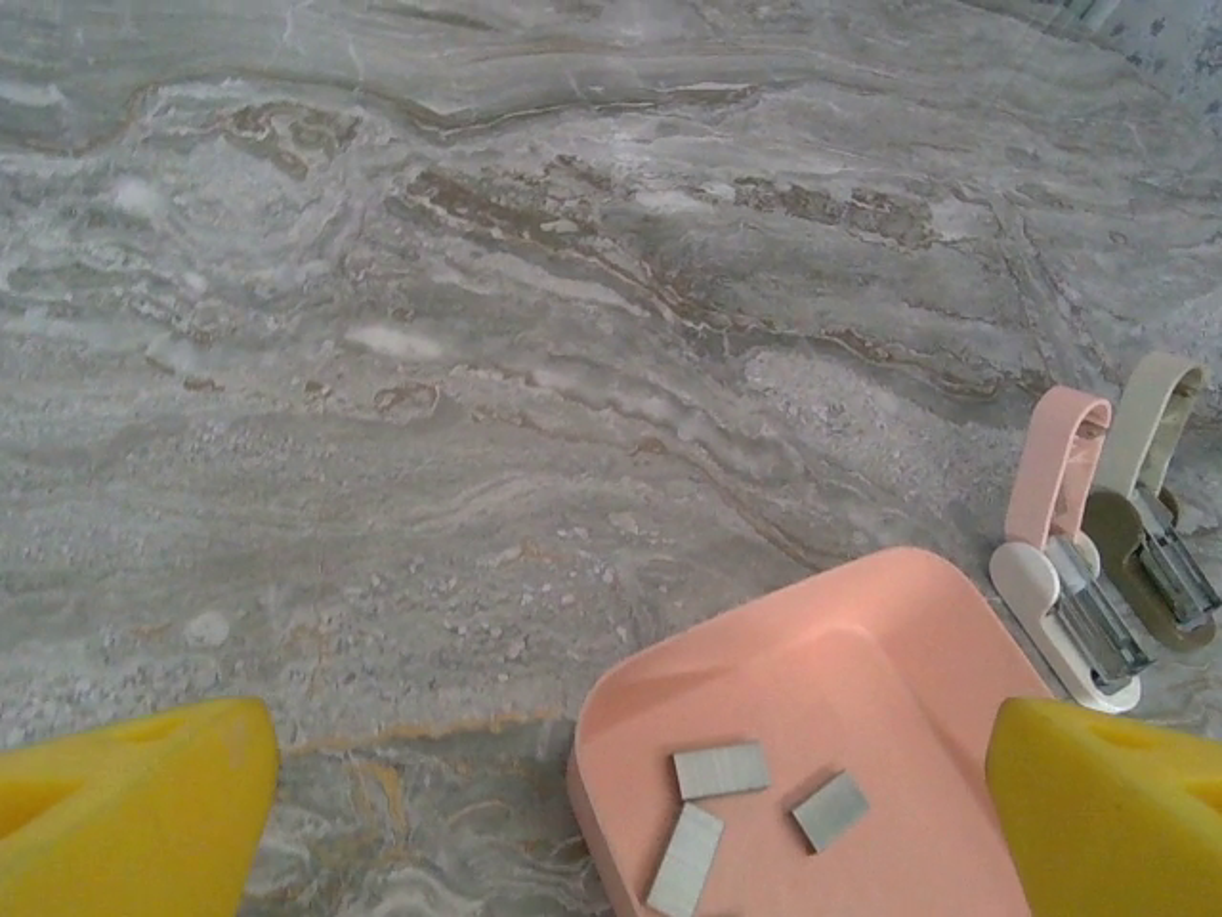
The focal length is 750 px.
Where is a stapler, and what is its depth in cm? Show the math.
Location: (1131, 516)
Edges: (1138, 364), (1157, 639)
Apparent size = √((1157 − 1138)² + (639 − 364)²) = 276 px
Actual size ≈ 10.5 cm
Distance from the camera = focal length × actual size / apparent size = 750 × 10.5 / 276 = 28.5 cm
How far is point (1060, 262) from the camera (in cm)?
41.8
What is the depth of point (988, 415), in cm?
33.0
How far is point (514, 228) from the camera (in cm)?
31.5
